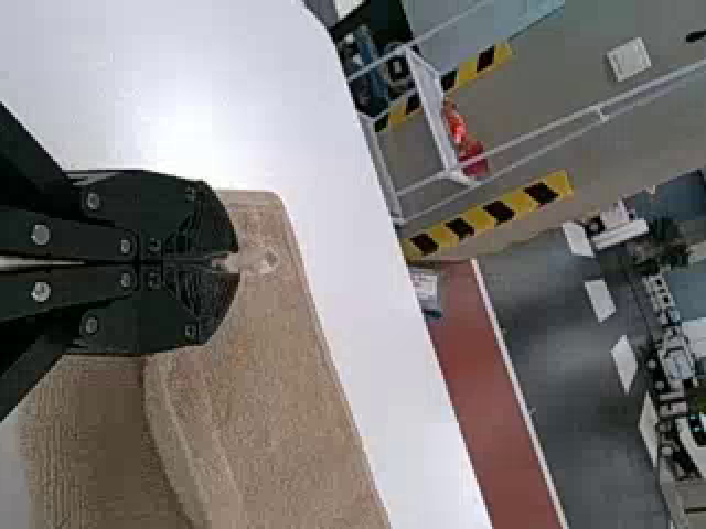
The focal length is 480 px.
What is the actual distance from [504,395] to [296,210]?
102.12 inches

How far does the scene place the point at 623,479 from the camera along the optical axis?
4.051 metres

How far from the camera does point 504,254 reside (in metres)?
3.636

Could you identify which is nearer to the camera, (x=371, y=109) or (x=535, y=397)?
(x=371, y=109)

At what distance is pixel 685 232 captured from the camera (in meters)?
11.342

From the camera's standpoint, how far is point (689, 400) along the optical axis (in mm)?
7226

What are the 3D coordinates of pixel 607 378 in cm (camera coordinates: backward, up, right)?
(-500.5, -125.4, 280.7)

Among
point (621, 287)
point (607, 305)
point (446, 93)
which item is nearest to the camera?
point (446, 93)

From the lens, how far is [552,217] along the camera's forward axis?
2.194 meters

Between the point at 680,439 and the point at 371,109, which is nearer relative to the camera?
the point at 371,109

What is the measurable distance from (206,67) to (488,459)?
232.4cm

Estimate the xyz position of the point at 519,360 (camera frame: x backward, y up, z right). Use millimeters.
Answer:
(-3086, -638, 1110)

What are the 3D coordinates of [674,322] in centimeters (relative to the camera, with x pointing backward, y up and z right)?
(-1143.9, -150.0, 820.9)

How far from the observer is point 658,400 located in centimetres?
740.1

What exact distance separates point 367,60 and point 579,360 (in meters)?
3.426

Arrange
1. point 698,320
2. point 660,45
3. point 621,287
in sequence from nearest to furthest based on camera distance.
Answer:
point 660,45, point 621,287, point 698,320

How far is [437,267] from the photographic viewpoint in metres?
2.593

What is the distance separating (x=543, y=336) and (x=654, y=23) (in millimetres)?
2608

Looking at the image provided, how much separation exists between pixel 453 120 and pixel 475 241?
2.260 feet

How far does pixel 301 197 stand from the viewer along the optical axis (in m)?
0.386

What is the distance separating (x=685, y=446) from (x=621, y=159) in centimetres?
577.6

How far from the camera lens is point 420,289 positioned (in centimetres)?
202.0

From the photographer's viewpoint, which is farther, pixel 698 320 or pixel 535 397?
pixel 698 320
